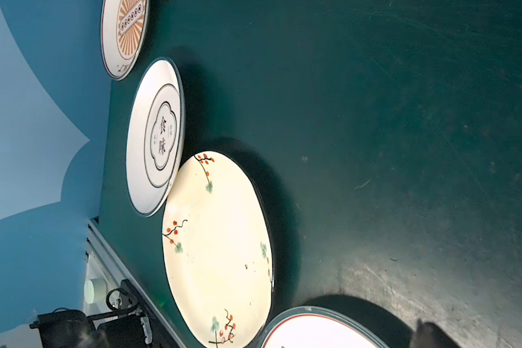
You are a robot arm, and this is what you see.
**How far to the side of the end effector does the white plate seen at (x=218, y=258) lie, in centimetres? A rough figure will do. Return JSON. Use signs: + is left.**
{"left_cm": 3}

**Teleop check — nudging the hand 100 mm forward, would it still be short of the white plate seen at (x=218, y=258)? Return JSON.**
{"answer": true}

